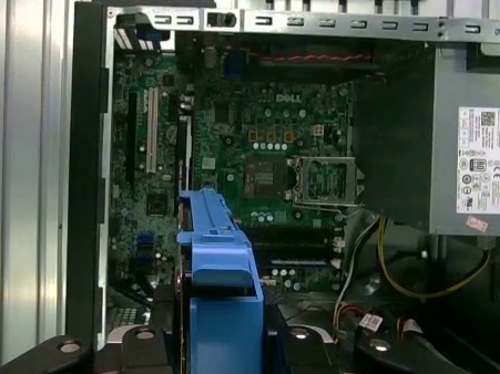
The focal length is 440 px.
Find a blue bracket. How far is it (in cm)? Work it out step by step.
Pixel: (226, 305)
Edges: (192, 293), (259, 287)
Apparent size = √((259 - 192)² + (293 - 287)²) = 67 px
Actual size ≈ 2.0 cm
Distance from the camera = focal length × actual size / apparent size = 440 × 2.0 / 67 = 13.1 cm
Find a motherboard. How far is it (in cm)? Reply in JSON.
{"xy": [268, 143], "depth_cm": 45.0}
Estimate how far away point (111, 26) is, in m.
0.304
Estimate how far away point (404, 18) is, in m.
0.302
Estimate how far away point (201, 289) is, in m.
0.129
